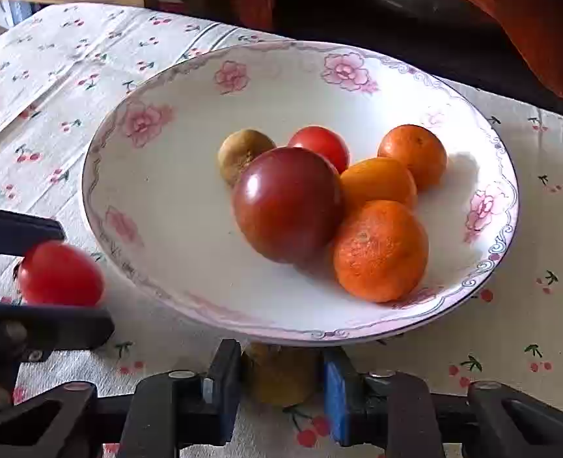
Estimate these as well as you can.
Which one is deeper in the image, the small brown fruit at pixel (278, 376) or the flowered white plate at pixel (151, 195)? Looks like the flowered white plate.
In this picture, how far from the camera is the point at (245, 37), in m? 0.310 m or so.
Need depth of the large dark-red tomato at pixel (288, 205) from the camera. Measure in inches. 6.6 in from the camera.
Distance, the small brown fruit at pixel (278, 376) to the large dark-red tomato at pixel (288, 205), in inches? It's about 2.3 in.
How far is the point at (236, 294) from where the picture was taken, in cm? It's about 17.8 cm away.
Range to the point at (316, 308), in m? Roughly 0.172 m.
